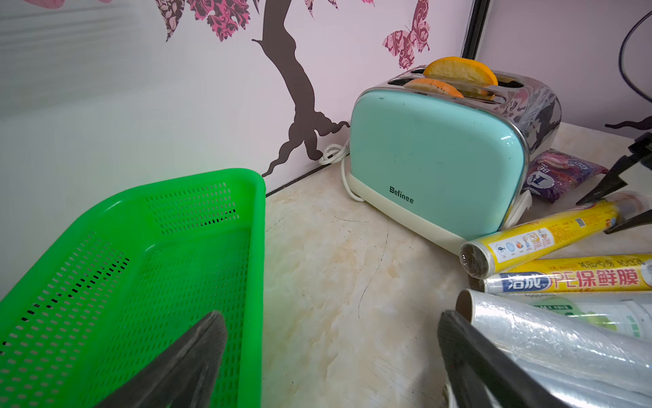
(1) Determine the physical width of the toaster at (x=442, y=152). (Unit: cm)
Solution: 23.3 cm
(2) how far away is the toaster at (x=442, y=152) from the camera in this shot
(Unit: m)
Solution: 0.276 m
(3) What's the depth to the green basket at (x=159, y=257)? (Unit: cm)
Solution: 37.3 cm
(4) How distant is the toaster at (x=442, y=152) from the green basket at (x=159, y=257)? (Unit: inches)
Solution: 17.7 in
